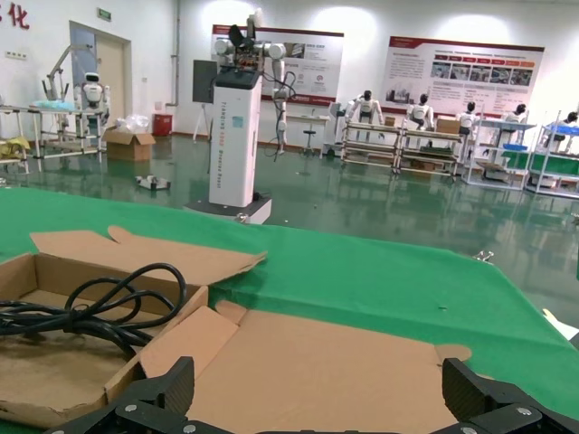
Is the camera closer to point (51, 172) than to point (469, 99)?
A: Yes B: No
A
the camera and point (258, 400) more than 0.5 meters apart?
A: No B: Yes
A
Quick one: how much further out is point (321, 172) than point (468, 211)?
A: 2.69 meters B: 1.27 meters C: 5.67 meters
B
